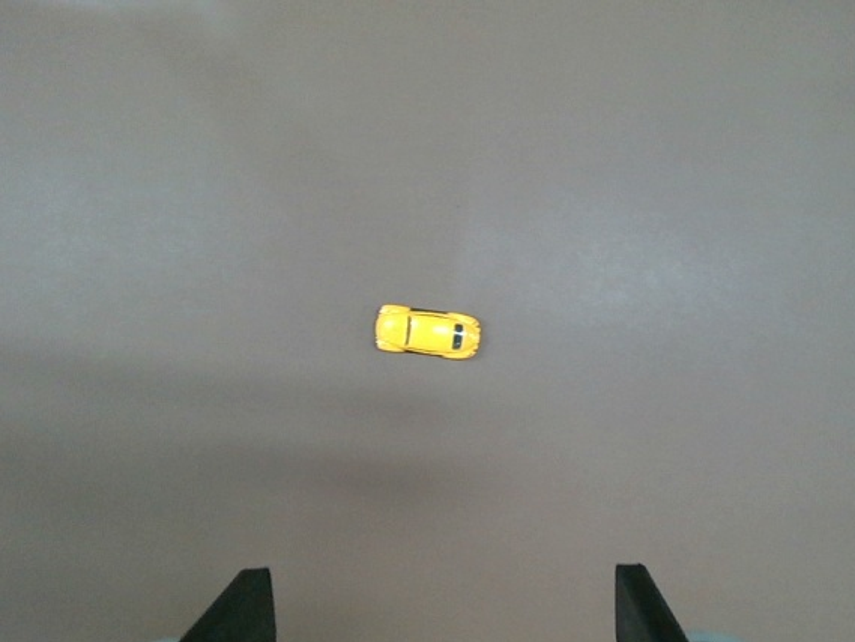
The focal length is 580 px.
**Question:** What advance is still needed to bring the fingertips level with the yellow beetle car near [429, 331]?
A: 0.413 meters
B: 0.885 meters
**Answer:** A

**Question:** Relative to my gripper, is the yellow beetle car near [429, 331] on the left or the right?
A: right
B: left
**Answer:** B

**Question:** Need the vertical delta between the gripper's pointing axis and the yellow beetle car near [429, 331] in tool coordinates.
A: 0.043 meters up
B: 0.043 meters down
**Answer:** A

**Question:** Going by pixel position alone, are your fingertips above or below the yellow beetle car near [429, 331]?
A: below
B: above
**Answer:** A

